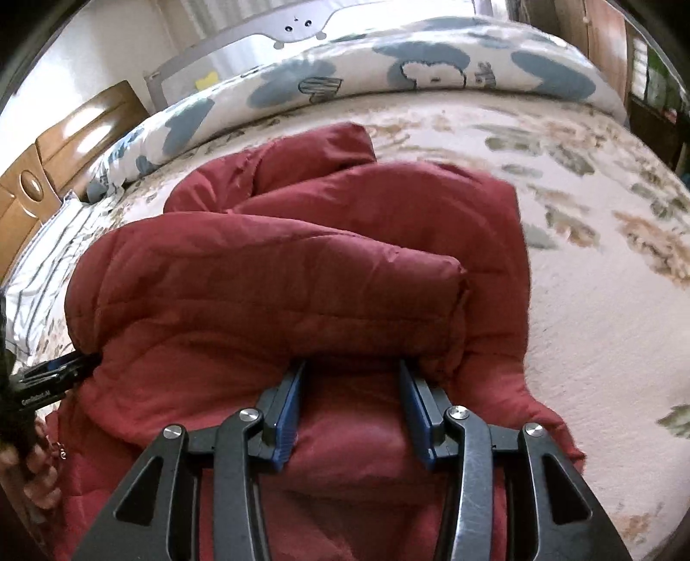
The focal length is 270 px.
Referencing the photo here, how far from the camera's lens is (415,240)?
0.121 m

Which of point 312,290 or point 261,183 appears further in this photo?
point 261,183

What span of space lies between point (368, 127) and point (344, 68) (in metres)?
0.278

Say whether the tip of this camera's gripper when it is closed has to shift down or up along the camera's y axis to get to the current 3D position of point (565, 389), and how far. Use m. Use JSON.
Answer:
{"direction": "down", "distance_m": 0.019}

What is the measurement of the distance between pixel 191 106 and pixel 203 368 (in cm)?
83.9

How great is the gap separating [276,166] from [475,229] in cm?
19.6

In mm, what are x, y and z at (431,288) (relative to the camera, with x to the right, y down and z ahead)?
(30, -3, 95)

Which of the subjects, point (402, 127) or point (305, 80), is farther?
point (305, 80)

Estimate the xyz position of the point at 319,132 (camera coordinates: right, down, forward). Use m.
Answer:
(-0.030, -0.162, 0.227)

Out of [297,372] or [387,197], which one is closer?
[297,372]

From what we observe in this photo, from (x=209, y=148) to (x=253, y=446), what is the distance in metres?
0.742

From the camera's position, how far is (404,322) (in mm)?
101

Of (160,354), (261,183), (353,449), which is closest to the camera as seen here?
(353,449)

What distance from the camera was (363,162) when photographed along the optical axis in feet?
0.763

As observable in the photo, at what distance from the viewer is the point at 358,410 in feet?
0.324

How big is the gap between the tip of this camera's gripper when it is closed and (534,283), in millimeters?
143

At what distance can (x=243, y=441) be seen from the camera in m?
0.063

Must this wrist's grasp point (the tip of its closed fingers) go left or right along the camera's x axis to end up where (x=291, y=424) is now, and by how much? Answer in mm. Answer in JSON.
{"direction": "left", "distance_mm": 22}

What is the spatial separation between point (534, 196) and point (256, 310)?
27.1 cm

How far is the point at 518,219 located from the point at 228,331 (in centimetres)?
15.3

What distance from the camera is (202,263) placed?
10.7cm

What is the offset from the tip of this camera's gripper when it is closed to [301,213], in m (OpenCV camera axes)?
(-0.027, -0.081, 0.008)

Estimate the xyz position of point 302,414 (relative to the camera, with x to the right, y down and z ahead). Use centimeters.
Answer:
(-1.9, 4.8, 9.8)

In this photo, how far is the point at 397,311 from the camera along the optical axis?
9.9 cm

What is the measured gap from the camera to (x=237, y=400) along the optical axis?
0.338ft

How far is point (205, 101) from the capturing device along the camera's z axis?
0.521 m

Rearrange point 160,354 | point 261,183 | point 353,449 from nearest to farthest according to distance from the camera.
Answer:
point 353,449, point 160,354, point 261,183
